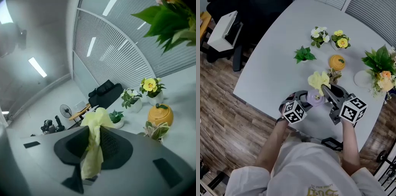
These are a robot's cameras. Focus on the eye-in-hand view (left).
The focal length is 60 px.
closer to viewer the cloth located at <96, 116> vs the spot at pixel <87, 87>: the cloth located at <96, 116>
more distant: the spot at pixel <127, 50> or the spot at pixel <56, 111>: the spot at pixel <56, 111>
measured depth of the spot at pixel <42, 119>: 2.4 meters
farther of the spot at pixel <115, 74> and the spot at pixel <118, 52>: the spot at pixel <115, 74>
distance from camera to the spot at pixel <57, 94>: 3.0 meters
